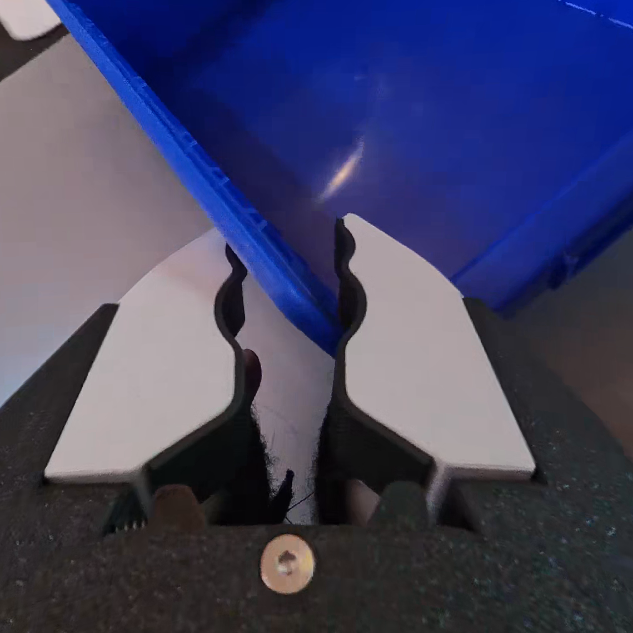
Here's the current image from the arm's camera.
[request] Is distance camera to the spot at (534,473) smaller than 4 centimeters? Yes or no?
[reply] no
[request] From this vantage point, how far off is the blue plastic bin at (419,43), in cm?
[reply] roughly 23.4 centimeters
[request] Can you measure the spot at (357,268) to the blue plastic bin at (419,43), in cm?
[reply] roughly 20.0 centimeters
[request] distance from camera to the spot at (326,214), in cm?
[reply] roughly 21.5 centimeters
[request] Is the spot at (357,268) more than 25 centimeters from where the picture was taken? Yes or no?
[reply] no
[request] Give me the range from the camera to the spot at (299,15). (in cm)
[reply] roughly 26.5 centimeters
